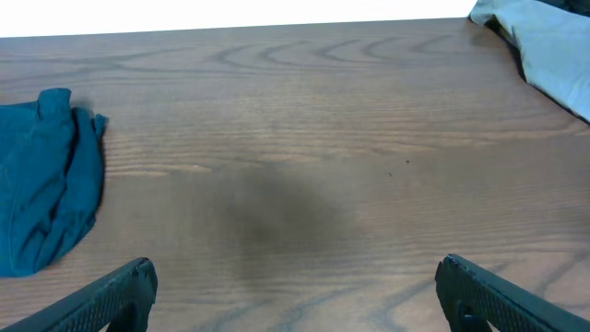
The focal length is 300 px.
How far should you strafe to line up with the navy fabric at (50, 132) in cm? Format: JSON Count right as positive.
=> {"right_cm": -32.7}
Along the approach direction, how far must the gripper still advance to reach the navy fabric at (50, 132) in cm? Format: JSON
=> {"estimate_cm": 30.1}
